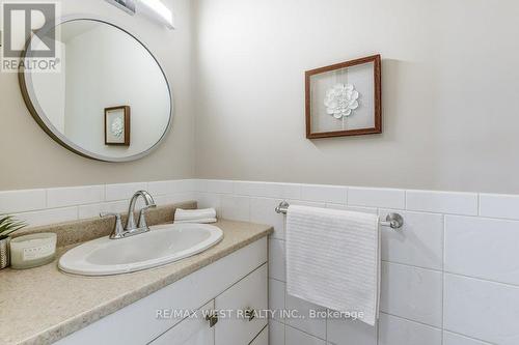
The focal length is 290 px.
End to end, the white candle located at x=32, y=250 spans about 13 cm.
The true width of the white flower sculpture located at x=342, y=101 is 13 cm.
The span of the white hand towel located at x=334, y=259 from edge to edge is 37 cm.
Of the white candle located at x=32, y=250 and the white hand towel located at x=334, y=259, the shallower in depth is the white candle.
